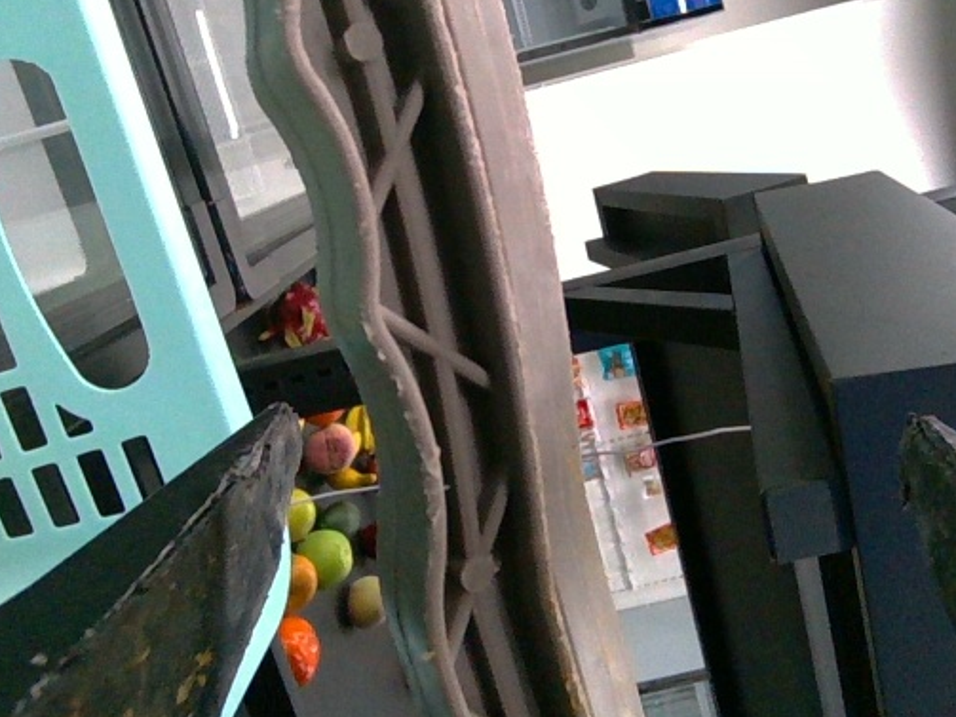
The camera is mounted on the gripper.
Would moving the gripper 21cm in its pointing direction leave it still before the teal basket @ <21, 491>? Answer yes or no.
no

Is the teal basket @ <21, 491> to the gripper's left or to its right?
left

